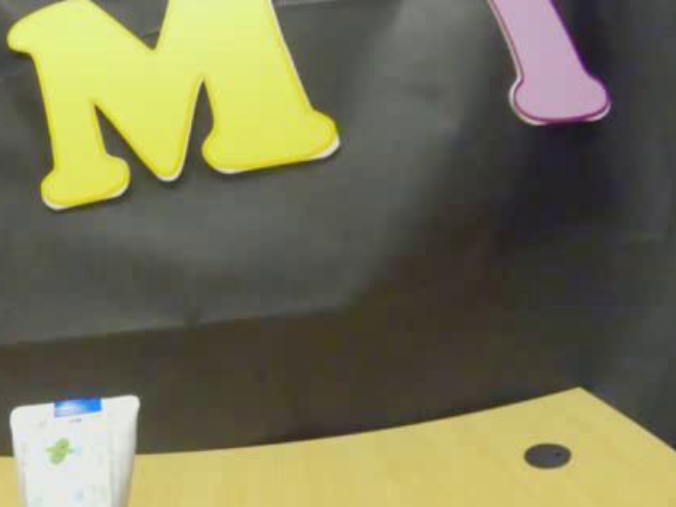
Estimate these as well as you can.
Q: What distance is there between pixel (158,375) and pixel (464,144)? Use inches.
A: 18.2 inches
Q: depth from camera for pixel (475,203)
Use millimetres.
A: Pixel (475,203) sits about 566 millimetres away.
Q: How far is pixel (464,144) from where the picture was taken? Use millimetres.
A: The depth is 560 millimetres.
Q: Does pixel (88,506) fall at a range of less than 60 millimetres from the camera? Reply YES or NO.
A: NO.
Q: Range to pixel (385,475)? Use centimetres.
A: Pixel (385,475) sits about 48.7 centimetres away.
